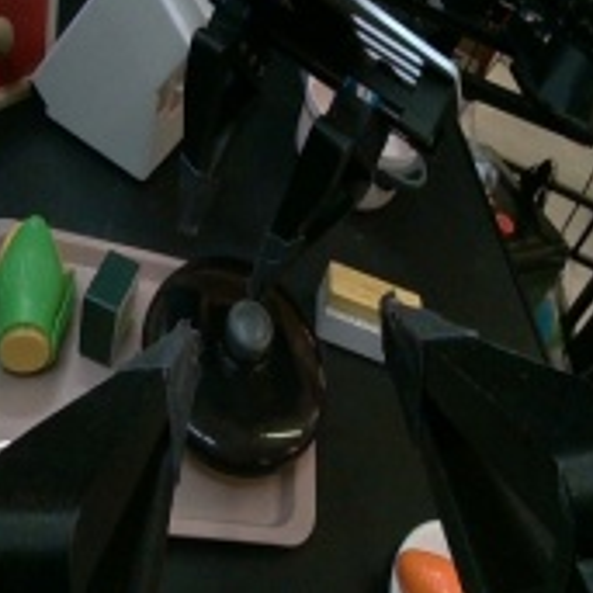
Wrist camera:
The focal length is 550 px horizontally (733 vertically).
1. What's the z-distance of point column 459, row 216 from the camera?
22.6 in.
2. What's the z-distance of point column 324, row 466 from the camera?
14.1 in.
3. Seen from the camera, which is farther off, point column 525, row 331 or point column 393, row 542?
Point column 525, row 331.
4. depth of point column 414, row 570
12.3 in.
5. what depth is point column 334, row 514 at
13.5 in.
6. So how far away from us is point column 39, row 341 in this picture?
11.7 in.
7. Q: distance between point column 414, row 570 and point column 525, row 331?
10.3 in.
